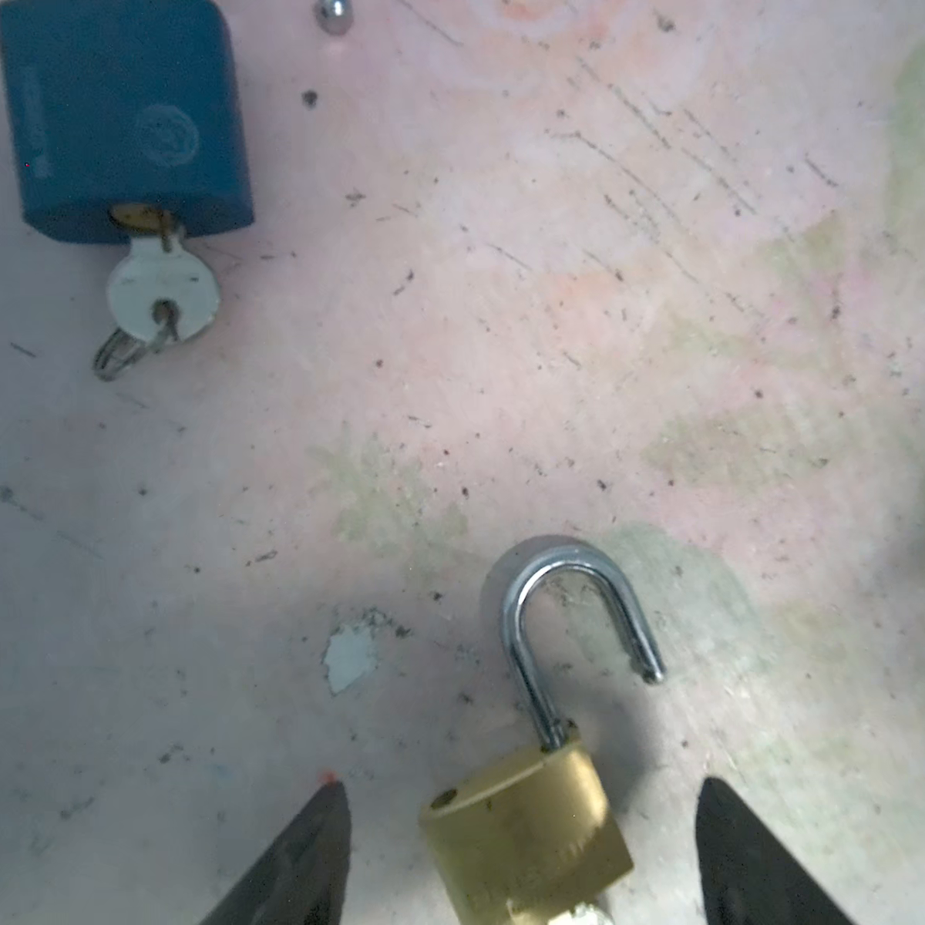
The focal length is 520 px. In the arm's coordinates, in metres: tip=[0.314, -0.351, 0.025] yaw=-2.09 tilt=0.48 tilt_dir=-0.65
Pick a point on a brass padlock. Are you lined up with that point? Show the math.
Brass padlock: pixel (524, 834)
Spot straight below the gripper: (512, 798)
Gap right in the image: about 0.002 m
Gap up in the image: about -0.006 m
Image right, in the arm's axes = (cos(yaw), sin(yaw)) = (cos(-2.09), sin(-2.09)) = (-0.496, -0.868)
Image up, in the arm's axes = (-sin(yaw), cos(yaw)) = (0.868, -0.496)
Move = gap right * image right + gap up * image up = 0.002 * (-0.496, -0.868) + (-0.006) * (0.868, -0.496) = (-0.006, 0.001) m
New position = tip + move = (0.314, -0.351) + (-0.006, 0.001) = (0.308, -0.350) m
Length of the move = sqrt((-0.006)^2 + 0.001^2) = 0.006 m
Lined up (within 0.02 m)? 0.006 < 0.02, so yes
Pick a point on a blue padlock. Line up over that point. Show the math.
Blue padlock: pixel (123, 120)
Spot straight below the gripper: (512, 798)
Gap right in the image: about -0.067 m
Gap up in the image: about 0.114 m
Image right, in the arm's axes = (cos(yaw), sin(yaw)) = (cos(-2.09), sin(-2.09)) = (-0.496, -0.868)
Image up, in the arm's axes = (-sin(yaw), cos(yaw)) = (0.868, -0.496)
Move = gap right * image right + gap up * image up = -0.067 * (-0.496, -0.868) + 0.114 * (0.868, -0.496) = (0.132, 0.002) m
New position = tip + move = (0.314, -0.351) + (0.132, 0.002) = (0.446, -0.349) m
Length of the move = sqrt(0.132^2 + 0.002^2) = 0.132 m
Lined up already (within 0.02 m)? 0.132 >= 0.02, so no
